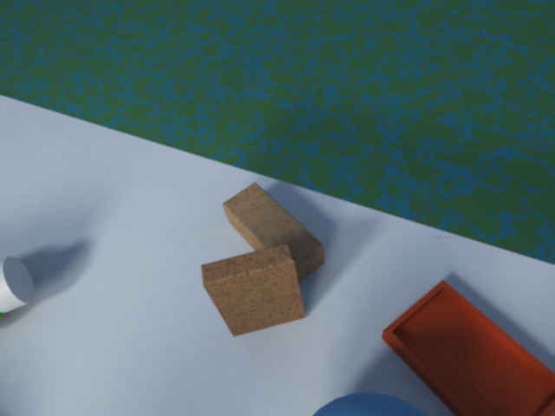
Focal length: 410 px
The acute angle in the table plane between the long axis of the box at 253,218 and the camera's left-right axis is 52 degrees.
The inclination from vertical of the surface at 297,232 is 90 degrees.
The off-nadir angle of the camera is 39 degrees.
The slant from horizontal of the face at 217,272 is 0 degrees.
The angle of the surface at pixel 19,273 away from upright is 0 degrees.
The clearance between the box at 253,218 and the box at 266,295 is 8mm.
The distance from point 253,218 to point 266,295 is 62mm.
